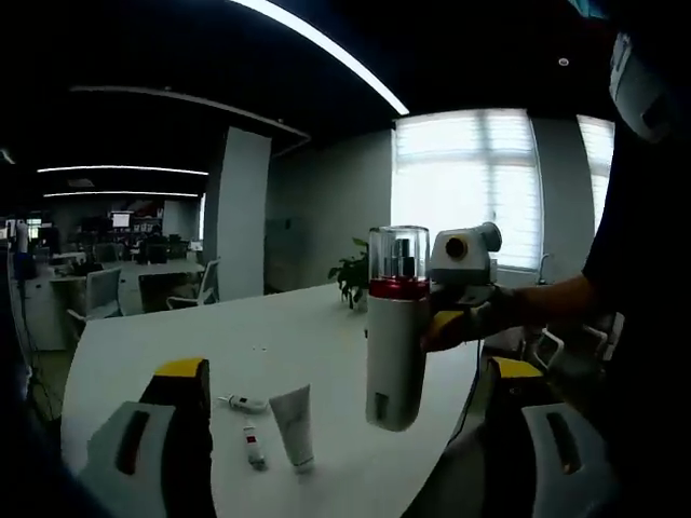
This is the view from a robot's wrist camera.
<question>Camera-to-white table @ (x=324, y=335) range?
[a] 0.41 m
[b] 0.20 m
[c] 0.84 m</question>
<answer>c</answer>
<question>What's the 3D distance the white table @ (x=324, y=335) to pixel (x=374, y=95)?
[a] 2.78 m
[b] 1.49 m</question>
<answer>a</answer>
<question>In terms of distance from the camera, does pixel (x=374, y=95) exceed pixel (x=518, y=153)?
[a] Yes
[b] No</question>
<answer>a</answer>
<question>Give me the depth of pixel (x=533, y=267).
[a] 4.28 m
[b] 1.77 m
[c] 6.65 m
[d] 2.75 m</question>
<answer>b</answer>
